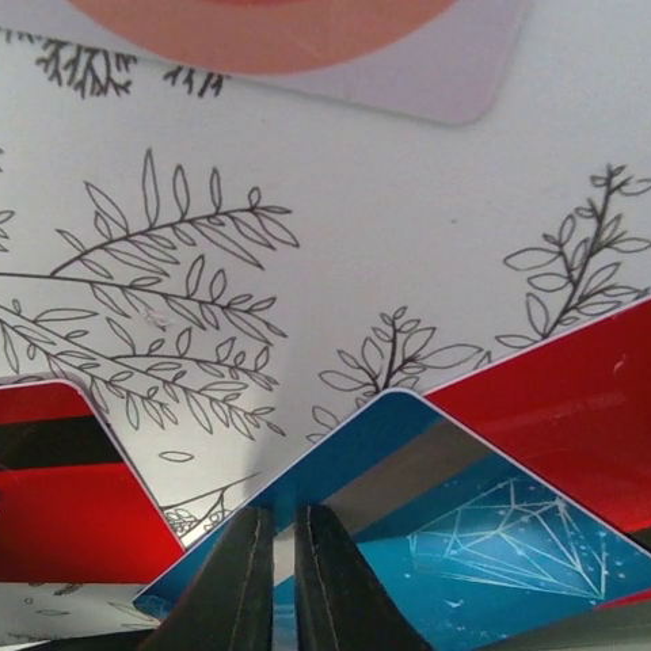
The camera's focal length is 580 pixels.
depth of the red card seen at [16, 441]
Report lengths in metres. Reply in plain English.
Answer: The depth is 0.10 meters.
Aligning with the blue card seen at [495, 559]. Lateral correction? Vertical correction, in metres? Reply in plain English.
Answer: Approximately 0.03 meters right and 0.00 meters down.
Based on this wrist cam shot, is the red card seen at [16, 441] left of where the TCP is now?
Answer: yes
